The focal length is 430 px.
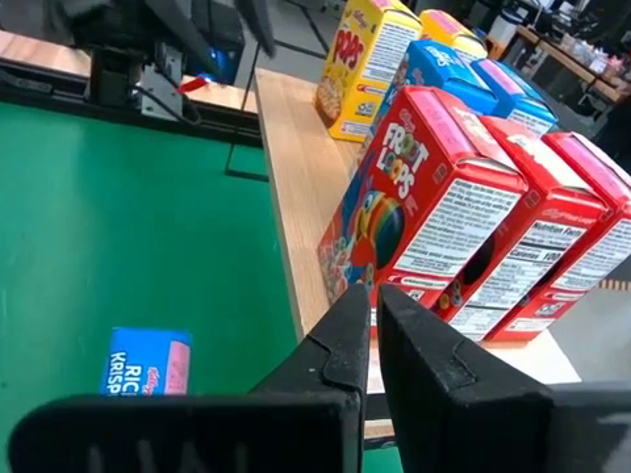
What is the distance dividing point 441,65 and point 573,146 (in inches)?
3.79

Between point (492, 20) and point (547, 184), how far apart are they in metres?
4.470

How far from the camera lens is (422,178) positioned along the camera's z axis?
7.28 inches

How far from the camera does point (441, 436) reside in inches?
2.35

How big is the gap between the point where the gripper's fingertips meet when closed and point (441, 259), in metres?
0.101

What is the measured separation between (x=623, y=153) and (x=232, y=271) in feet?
9.579

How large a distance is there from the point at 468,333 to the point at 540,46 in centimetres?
356.0

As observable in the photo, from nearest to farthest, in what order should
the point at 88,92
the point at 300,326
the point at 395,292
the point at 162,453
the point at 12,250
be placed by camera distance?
the point at 162,453 → the point at 395,292 → the point at 300,326 → the point at 12,250 → the point at 88,92

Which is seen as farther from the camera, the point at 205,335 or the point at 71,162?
the point at 71,162

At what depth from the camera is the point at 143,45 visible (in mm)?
505

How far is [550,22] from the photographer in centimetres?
329.8

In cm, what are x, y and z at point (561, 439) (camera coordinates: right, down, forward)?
(2.0, 1.7, 3.4)

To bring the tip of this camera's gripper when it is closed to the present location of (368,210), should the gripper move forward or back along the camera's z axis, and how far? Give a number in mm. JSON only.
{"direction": "forward", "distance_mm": 116}

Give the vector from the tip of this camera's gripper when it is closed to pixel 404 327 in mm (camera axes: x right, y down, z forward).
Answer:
(0, -1, -29)

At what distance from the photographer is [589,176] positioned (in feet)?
0.716

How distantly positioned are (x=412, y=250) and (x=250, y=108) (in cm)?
55.4

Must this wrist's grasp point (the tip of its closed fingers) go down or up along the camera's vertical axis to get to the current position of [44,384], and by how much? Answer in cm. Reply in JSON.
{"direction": "down", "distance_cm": 8.6}

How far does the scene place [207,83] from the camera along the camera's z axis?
28.33 inches

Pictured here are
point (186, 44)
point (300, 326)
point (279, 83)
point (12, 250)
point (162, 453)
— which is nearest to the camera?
point (162, 453)

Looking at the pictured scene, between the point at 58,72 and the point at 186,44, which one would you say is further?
the point at 58,72

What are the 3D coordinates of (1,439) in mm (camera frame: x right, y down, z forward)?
(-197, 128, 279)

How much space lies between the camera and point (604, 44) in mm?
3171

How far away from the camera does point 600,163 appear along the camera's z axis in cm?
23.0

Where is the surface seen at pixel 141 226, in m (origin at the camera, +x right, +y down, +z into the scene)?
(-0.177, -0.010, 0.448)

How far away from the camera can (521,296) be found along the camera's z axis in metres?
0.230

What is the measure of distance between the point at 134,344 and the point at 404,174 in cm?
15.9

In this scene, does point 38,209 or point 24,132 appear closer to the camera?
point 38,209
